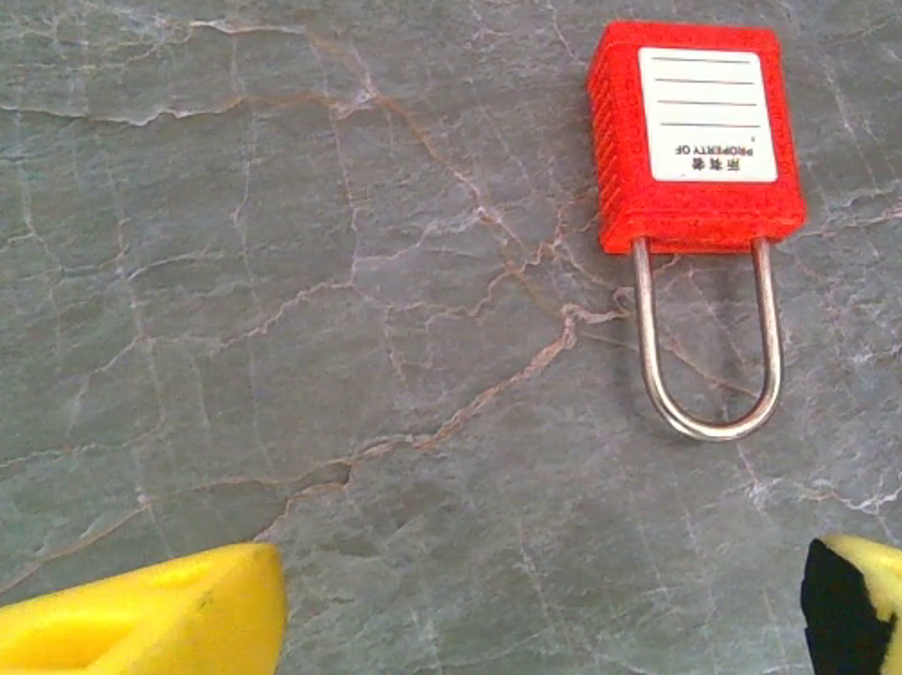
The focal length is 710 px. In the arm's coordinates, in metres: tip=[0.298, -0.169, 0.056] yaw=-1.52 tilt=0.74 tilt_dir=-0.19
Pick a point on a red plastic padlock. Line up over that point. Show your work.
Red plastic padlock: pixel (699, 135)
Spot straight below the gripper: (495, 555)
Error right in the image ≈ 0.038 m
Error up in the image ≈ 0.081 m
Image right, in the arm's axes = (cos(yaw), sin(yaw)) = (cos(-1.52), sin(-1.52)) = (0.051, -0.999)
Image up, in the arm's axes = (-sin(yaw), cos(yaw)) = (0.999, 0.051)
Move = error right × image right + error up × image up = 0.038 × (0.051, -0.999) + 0.081 × (0.999, 0.051) = (0.083, -0.034) m
New position = tip + move = (0.298, -0.169) + (0.083, -0.034) = (0.381, -0.203) m
Distance to move = √(0.083² + (-0.034)²) = 0.090 m
Already lined up (within 0.02 m)? 0.090 ≥ 0.02, so no
